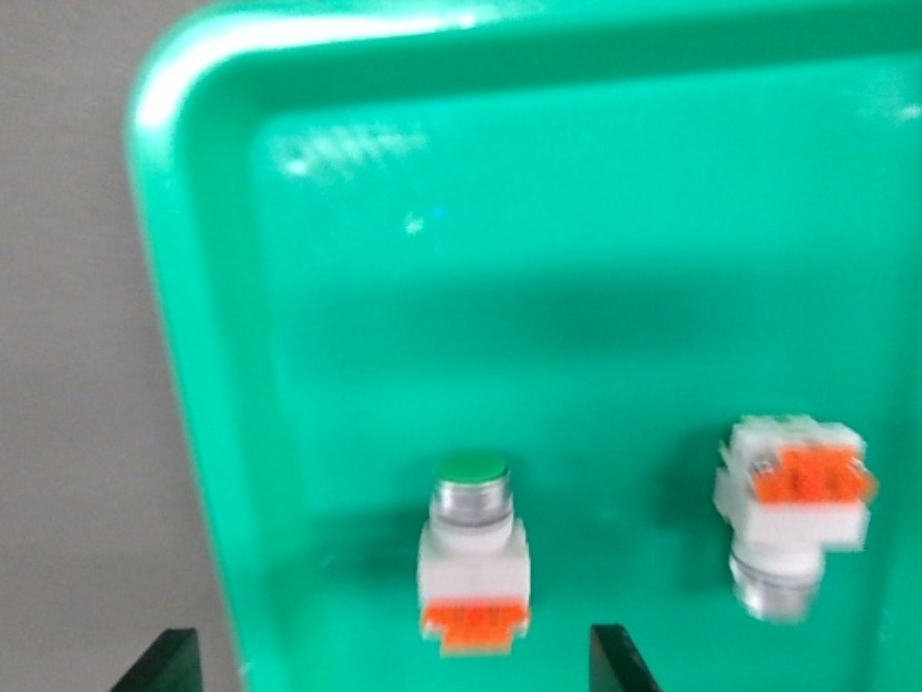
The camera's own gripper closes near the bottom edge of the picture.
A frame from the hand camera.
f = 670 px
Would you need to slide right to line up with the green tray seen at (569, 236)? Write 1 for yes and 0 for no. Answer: 1
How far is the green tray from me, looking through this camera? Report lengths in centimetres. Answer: 21.1 centimeters
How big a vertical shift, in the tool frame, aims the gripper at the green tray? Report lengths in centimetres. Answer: up 11.6 centimeters
